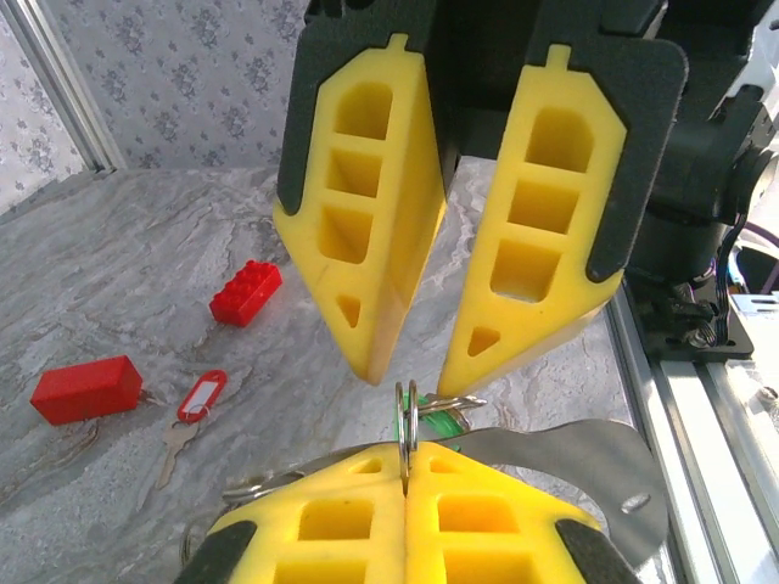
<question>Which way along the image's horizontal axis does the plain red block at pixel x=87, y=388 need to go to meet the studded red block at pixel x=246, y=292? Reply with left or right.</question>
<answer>right</answer>
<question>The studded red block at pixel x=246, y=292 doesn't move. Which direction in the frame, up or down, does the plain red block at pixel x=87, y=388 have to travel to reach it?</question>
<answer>up</answer>
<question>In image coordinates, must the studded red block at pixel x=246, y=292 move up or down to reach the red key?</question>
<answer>down</answer>
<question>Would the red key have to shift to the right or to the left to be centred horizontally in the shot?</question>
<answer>right</answer>
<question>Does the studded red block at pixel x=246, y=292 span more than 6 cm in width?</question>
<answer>no</answer>
